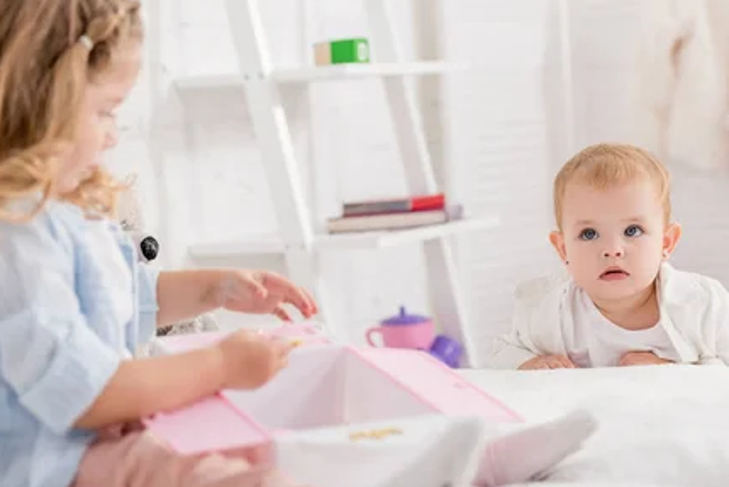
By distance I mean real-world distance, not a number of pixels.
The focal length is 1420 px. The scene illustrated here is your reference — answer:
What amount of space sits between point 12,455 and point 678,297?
3.96ft

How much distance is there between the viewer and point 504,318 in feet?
12.4

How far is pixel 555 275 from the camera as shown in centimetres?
244

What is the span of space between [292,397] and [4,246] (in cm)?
43

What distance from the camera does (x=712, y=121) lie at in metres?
3.67

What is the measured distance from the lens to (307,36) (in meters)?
3.26

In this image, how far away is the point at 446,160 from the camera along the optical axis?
3.65 metres

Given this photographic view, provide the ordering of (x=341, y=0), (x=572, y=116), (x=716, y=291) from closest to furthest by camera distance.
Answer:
1. (x=716, y=291)
2. (x=341, y=0)
3. (x=572, y=116)

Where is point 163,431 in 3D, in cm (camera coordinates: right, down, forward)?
(-18, 17, 130)

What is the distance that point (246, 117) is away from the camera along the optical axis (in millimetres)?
3057

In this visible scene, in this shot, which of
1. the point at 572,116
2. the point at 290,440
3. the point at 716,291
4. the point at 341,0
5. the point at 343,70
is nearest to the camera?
the point at 290,440

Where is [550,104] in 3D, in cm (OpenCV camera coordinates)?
(52, -39, 400)

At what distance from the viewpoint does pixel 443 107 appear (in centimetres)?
363

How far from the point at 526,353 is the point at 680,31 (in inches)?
65.8

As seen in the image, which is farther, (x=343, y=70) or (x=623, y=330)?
(x=343, y=70)

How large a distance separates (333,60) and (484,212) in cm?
100

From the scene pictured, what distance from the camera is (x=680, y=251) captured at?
12.9 feet

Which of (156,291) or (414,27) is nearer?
(156,291)

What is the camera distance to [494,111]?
3.79 m

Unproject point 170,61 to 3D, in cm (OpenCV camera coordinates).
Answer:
(-39, -36, 286)

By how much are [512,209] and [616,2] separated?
67cm

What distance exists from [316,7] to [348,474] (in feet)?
7.07

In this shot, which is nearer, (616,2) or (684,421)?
(684,421)
